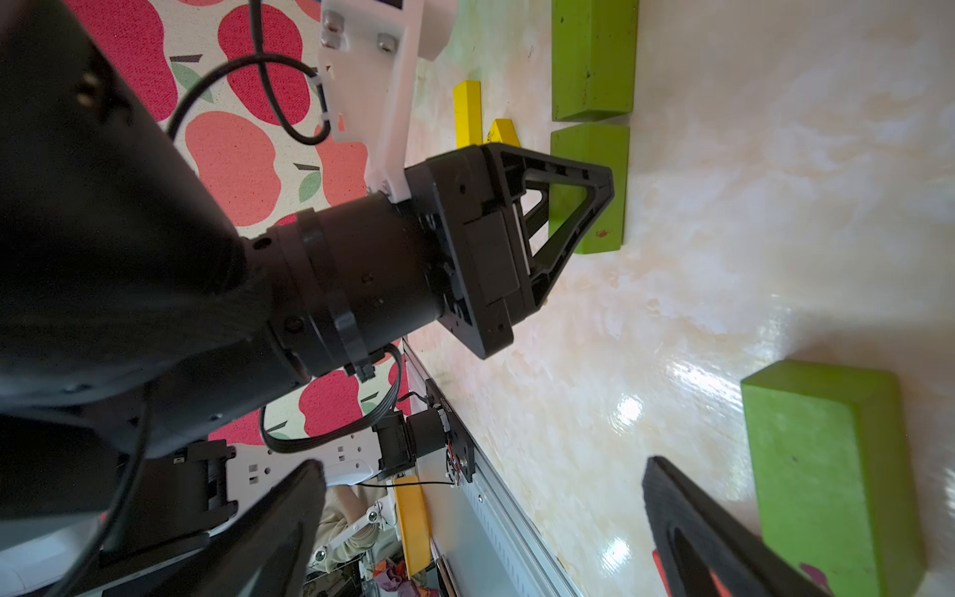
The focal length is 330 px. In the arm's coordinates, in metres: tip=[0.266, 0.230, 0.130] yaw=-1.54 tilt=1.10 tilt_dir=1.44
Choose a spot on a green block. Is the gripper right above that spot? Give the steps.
Green block: pixel (595, 26)
Where the gripper would land: (731, 370)
Error right in the image ≈ -0.071 m
Error up in the image ≈ 0.137 m
Image right, in the arm's axes = (cos(yaw), sin(yaw)) = (cos(-1.54), sin(-1.54)) = (0.031, -1.000)
Image up, in the arm's axes = (-sin(yaw), cos(yaw)) = (1.000, 0.031)
Move = error right * image right + error up * image up = -0.071 * (0.031, -1.000) + 0.137 * (1.000, 0.031) = (0.135, 0.075) m
Target = tip + move = (0.266, 0.230) + (0.135, 0.075) = (0.401, 0.305) m
Distance to move = sqrt(0.135^2 + 0.075^2) = 0.154 m
Lined up (within 0.02 m)? 0.154 >= 0.02, so no
